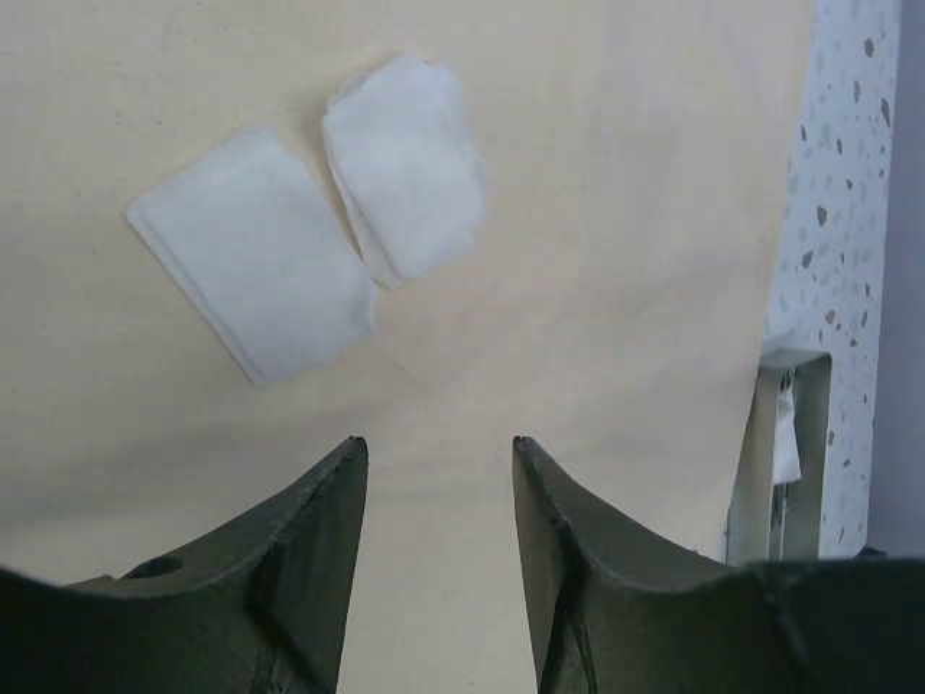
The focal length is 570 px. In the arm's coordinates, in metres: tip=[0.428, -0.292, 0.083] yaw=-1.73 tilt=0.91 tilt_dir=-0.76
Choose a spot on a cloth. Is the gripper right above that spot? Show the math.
Cloth: pixel (242, 227)
Going straight down, the gripper lands at: (338, 401)
Error right in the picture ≈ -0.032 m
Error up in the picture ≈ 0.058 m
Picture right, in the arm's axes = (cos(yaw), sin(yaw)) = (cos(-1.73), sin(-1.73)) = (-0.159, -0.987)
Picture up, in the arm's axes = (-sin(yaw), cos(yaw)) = (0.987, -0.159)
Move = error right × picture right + error up × picture up = -0.032 × (-0.159, -0.987) + 0.058 × (0.987, -0.159) = (0.062, 0.022) m
Goal = tip + move = (0.428, -0.292) + (0.062, 0.022) = (0.490, -0.270) m
Length of the move = √(0.062² + 0.022²) = 0.066 m
Lined up (within 0.02 m)? 0.066 ≥ 0.02, so no
